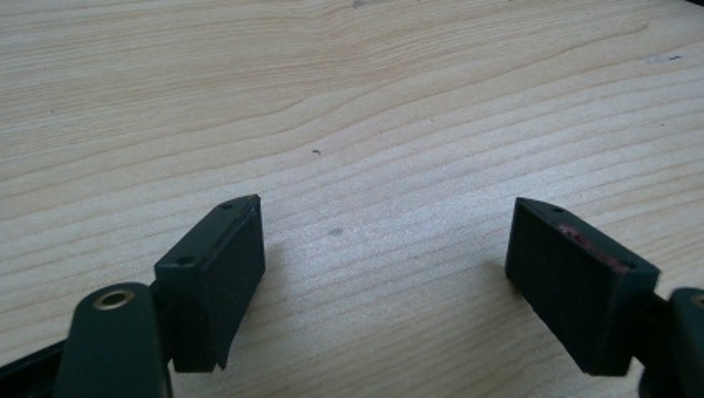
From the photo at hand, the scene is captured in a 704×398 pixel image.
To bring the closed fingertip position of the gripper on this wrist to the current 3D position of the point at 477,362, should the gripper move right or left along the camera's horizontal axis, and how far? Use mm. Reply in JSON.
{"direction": "right", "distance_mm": 25}

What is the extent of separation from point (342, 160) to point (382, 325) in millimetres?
57

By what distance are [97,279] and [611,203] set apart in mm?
166

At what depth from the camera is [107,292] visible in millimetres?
61

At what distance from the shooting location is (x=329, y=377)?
0.096 m

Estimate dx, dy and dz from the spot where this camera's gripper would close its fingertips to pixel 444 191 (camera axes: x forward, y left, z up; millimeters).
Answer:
(9, -22, 10)

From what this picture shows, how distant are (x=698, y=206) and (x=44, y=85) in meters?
0.245

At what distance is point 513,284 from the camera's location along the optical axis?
10.7 centimetres

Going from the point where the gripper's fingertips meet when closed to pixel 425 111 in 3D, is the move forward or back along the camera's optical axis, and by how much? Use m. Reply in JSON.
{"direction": "forward", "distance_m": 0.025}

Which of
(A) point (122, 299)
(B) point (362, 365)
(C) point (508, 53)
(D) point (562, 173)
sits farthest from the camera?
(C) point (508, 53)

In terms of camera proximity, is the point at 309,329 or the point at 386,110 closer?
the point at 309,329

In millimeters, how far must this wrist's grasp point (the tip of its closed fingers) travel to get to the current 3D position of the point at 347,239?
12

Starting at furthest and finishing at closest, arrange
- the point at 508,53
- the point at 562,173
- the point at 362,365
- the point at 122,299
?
the point at 508,53
the point at 562,173
the point at 362,365
the point at 122,299

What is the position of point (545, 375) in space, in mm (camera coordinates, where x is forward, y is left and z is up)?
(96, -52, -47)

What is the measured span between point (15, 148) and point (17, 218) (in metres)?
0.030

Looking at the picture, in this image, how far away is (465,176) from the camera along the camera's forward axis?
12.5 cm

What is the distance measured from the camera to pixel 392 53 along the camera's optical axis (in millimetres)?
153

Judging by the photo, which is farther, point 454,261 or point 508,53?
point 508,53

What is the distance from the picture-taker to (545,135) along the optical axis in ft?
0.438

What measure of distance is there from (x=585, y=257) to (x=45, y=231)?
0.149 metres

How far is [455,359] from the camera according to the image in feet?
0.322

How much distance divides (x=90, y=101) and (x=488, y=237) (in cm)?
15.6

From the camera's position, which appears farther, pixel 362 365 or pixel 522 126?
pixel 522 126

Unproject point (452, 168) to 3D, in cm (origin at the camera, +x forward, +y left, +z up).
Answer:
(12.6, -3.5, 1.1)

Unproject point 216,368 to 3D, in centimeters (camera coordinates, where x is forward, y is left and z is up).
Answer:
(9.7, 3.7, -4.6)

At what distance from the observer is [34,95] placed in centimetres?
14.0

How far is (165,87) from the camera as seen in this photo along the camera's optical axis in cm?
14.3
